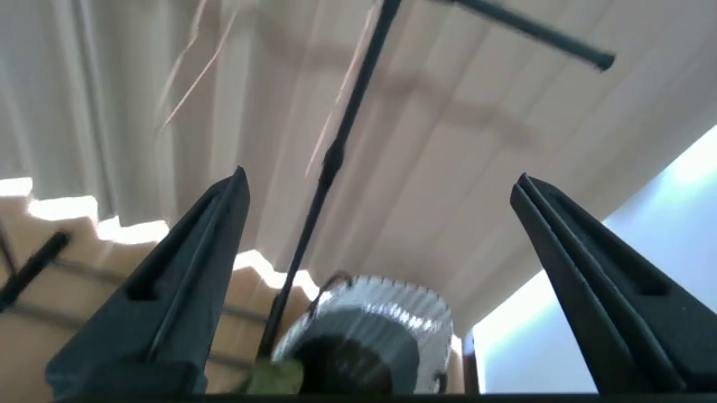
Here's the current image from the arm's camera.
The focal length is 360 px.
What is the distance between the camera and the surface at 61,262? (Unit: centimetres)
109 cm
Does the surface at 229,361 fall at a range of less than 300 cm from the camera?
yes
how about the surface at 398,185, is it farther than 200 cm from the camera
no
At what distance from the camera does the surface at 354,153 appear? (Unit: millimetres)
980 mm
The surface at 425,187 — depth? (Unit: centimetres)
105 cm
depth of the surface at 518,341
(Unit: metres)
1.10 m
